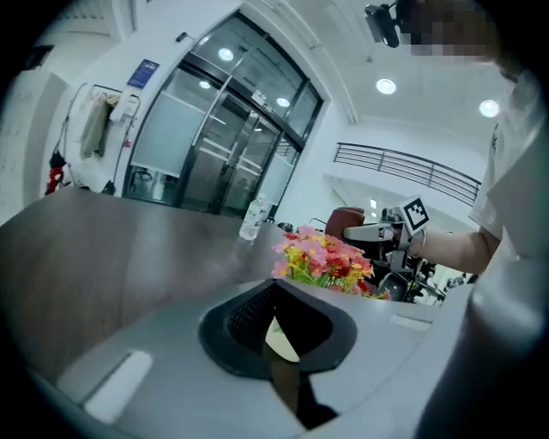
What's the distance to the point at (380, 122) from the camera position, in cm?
320.3 centimetres.
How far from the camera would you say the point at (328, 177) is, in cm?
444.7 centimetres.
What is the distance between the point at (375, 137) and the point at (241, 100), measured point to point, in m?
4.296 metres.
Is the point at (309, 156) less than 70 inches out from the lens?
Nope.
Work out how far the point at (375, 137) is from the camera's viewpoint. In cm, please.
332.2 centimetres.
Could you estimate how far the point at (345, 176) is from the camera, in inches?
151.3 inches.
